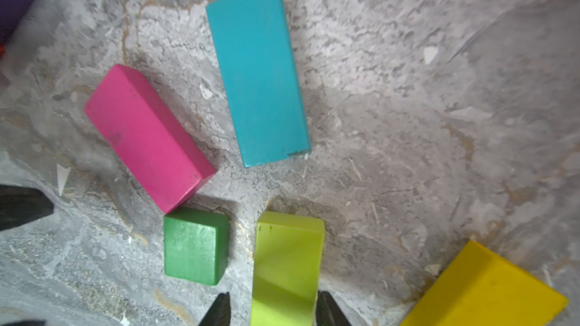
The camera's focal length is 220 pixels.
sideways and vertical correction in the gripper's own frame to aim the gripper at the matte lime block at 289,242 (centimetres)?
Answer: 0.5 cm right, 2.4 cm up
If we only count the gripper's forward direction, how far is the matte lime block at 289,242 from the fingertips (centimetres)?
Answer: 1.0 cm
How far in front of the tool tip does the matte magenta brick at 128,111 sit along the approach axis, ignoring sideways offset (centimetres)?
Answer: 3.9 cm
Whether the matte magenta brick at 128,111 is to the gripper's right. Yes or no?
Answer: no
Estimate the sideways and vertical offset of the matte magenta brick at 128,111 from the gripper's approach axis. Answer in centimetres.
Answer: 6.7 cm left, 6.9 cm up
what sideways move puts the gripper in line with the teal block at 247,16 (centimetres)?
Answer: 1.2 cm left
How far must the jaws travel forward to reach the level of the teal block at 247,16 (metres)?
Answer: 0.037 m
